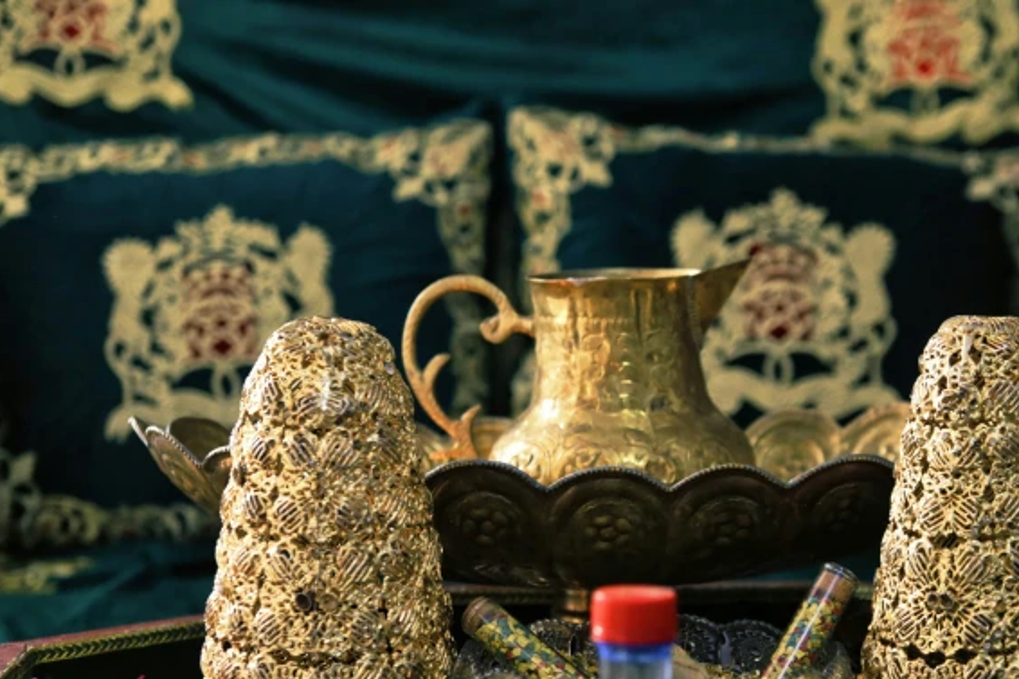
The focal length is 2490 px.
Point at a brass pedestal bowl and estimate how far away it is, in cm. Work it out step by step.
Position in the image: (623, 503)
Edges: (159, 465), (888, 503)
Size in pixels = √((888 - 159)² + (503 - 465)²) = 730 px
Real size ≈ 36.3 cm
Depth = focal length × real size / size in pixels = 2490 × 36.3 / 730 = 123.8 cm
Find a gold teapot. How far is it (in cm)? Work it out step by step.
Position in the image: (602, 373)
Edges: (404, 362), (703, 377)
Size in pixels = √((703 - 404)² + (377 - 362)²) = 299 px
Real size ≈ 15.4 cm
Depth = focal length × real size / size in pixels = 2490 × 15.4 / 299 = 128.2 cm
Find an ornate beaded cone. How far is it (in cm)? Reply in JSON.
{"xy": [983, 598], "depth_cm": 116.0}
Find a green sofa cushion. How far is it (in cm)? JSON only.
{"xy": [794, 238], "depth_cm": 205.3}
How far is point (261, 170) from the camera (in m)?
2.090
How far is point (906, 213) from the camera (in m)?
2.065
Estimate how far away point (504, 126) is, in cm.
220.8
